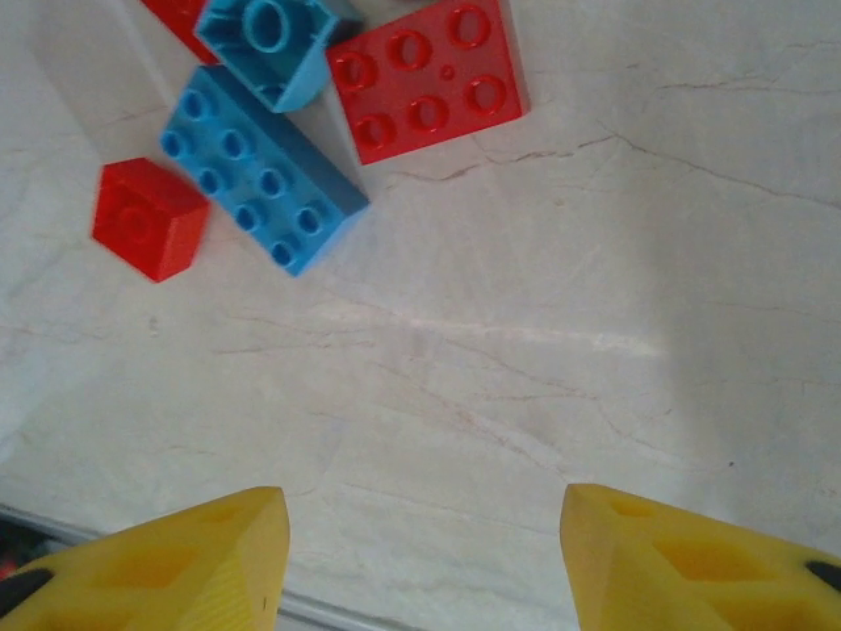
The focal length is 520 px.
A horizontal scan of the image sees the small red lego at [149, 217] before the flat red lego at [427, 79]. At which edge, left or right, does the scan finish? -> right
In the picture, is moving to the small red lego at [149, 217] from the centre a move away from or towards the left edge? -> towards
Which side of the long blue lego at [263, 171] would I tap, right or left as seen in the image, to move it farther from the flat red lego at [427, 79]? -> right
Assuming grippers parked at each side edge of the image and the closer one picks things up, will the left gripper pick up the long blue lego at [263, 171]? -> yes
